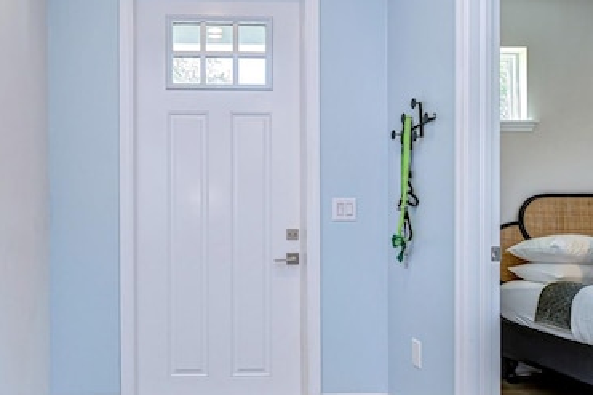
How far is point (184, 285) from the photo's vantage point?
9.32 ft

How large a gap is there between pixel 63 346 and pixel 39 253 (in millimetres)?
508

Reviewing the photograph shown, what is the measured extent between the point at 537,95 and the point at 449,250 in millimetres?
2436

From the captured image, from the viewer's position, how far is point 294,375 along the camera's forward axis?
2.93 meters

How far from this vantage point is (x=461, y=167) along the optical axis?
2129 mm

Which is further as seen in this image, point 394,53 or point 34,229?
point 394,53

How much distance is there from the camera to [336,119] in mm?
2879

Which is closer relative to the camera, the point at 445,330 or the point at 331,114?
the point at 445,330

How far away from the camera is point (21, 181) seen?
2214 mm

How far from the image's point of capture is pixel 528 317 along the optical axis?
3.47 meters

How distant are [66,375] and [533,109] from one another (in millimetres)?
3556

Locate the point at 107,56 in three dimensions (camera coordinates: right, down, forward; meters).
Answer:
(-0.96, -0.71, 2.70)

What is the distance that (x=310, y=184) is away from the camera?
284 centimetres

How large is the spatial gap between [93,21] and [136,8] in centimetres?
27

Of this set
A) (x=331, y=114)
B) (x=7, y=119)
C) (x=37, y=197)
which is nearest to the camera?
(x=7, y=119)

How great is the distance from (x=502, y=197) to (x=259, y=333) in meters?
2.14

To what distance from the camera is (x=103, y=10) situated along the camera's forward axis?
270 cm

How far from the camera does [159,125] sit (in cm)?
285

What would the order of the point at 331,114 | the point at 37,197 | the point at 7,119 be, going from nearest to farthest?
the point at 7,119, the point at 37,197, the point at 331,114

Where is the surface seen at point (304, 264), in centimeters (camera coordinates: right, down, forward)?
(3, 36, 292)

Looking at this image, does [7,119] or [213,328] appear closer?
[7,119]

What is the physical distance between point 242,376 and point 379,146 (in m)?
1.40

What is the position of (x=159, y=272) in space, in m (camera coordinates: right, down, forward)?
(-0.73, 0.40, 2.82)
